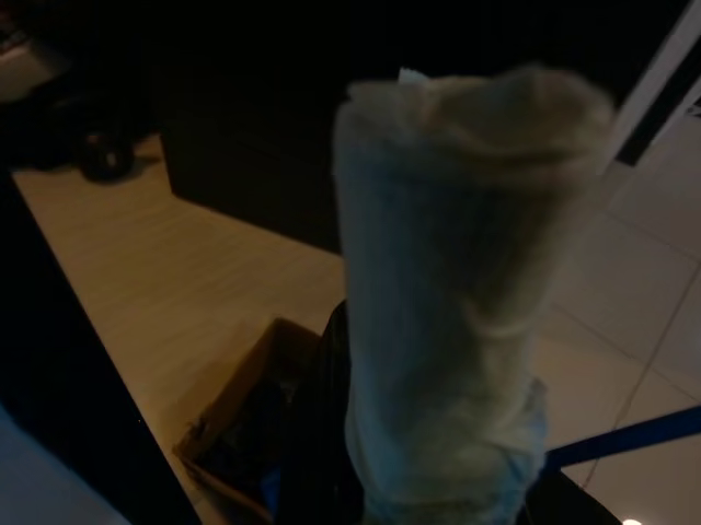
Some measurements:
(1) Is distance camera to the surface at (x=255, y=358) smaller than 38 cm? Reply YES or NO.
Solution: NO.
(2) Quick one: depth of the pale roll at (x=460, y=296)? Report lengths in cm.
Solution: Roughly 9.7 cm.
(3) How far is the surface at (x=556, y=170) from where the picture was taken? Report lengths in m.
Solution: The depth is 0.075 m.
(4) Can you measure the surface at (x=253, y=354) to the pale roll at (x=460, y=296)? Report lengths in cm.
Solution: About 74.5 cm apart.
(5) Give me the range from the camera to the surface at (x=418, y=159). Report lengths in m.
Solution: About 0.107 m from the camera.
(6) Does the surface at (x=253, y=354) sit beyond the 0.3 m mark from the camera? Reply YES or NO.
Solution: YES.
